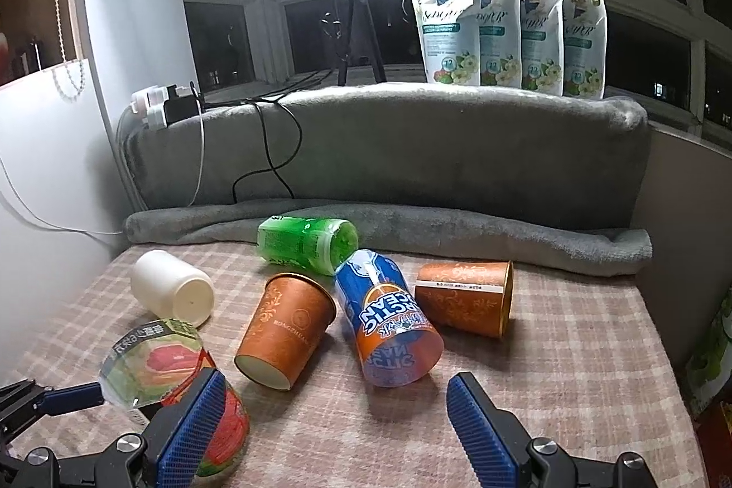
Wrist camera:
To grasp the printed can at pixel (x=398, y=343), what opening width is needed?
2.1 inches.
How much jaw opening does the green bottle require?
2.2 inches.
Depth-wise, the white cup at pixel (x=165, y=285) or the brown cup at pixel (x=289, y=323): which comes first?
The brown cup.
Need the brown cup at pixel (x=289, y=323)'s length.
3.8 inches.
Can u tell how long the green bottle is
4.8 inches.
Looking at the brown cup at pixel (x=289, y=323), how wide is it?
2.3 inches.
